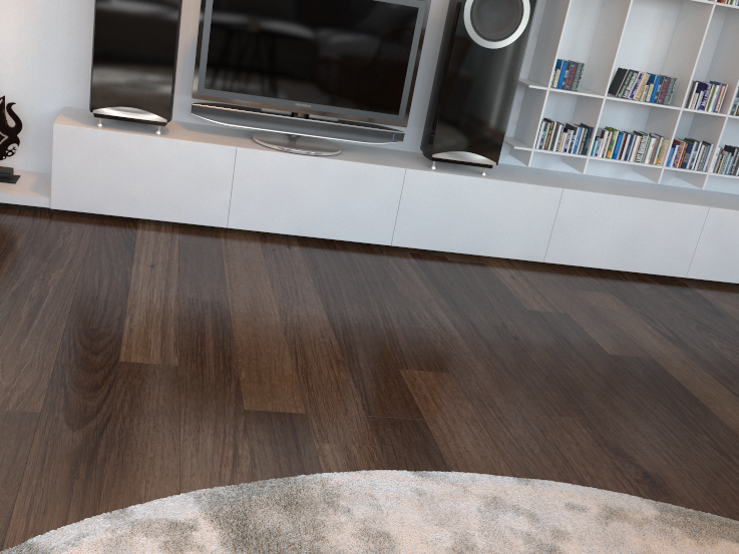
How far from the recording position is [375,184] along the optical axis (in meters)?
3.39

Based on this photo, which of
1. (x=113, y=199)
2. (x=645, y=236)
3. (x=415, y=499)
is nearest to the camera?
(x=415, y=499)

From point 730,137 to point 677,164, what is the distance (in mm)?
412

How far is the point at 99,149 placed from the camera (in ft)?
10.3

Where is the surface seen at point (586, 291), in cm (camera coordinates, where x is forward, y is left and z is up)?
(345, -83, -6)

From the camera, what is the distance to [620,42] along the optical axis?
3527 mm

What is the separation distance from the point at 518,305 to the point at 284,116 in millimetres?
1129

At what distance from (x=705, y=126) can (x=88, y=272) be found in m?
2.61

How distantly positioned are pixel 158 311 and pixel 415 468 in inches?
38.3

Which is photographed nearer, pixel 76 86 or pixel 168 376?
pixel 168 376

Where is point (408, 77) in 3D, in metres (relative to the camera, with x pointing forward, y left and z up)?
(3.44, -0.15, 0.75)

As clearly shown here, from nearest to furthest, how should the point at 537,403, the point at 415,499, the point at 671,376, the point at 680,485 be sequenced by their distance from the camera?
the point at 415,499 → the point at 680,485 → the point at 537,403 → the point at 671,376

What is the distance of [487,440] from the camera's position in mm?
2134

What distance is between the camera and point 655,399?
256 centimetres

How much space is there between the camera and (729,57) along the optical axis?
376 centimetres

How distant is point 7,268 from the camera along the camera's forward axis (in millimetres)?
2623

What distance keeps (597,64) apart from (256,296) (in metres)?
1.80

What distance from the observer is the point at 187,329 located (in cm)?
244

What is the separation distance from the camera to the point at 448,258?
139 inches

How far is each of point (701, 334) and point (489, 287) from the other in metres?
0.76

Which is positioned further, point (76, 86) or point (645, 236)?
point (645, 236)

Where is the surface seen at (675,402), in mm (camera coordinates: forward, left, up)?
(2566, -873, -360)

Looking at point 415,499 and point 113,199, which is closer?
point 415,499
